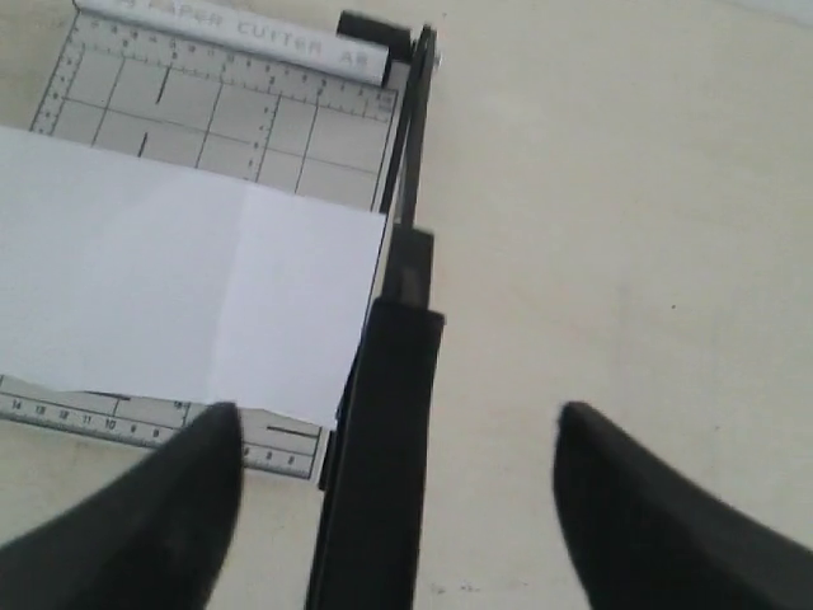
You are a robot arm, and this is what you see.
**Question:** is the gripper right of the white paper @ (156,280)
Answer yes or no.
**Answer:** Yes.

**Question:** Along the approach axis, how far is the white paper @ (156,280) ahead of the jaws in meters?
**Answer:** 0.175 m.

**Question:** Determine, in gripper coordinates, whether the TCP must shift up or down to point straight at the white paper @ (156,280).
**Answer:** Down.

